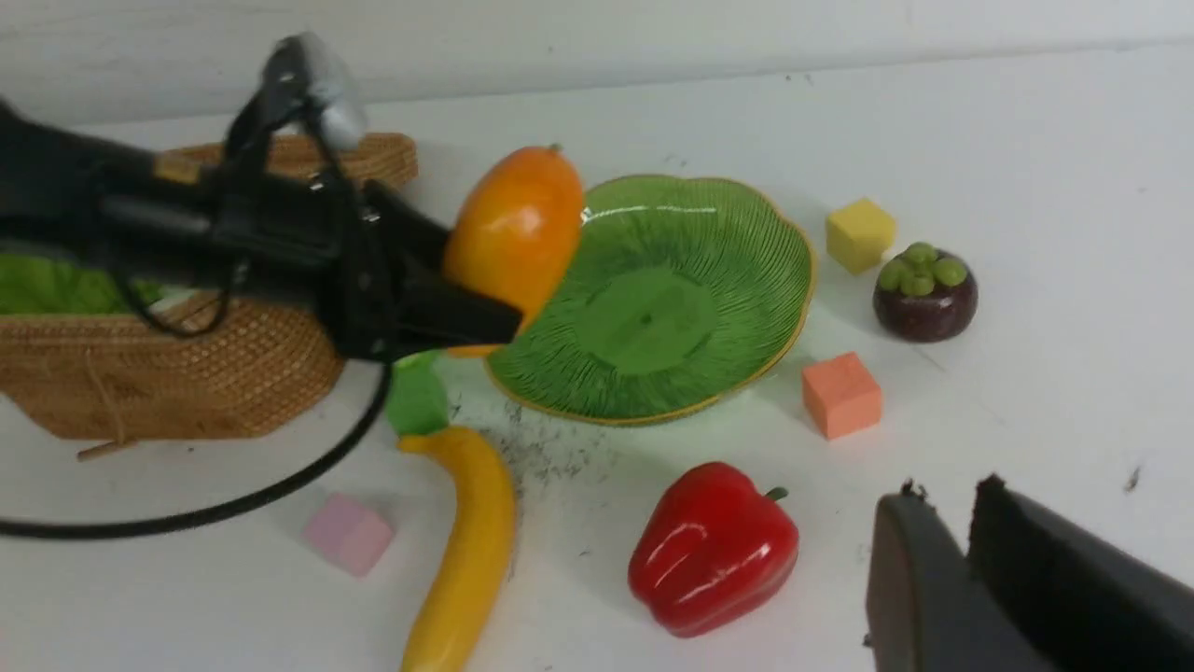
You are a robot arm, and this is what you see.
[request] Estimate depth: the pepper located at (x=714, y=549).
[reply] approximately 16.9 in
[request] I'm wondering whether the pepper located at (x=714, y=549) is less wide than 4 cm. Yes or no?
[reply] no
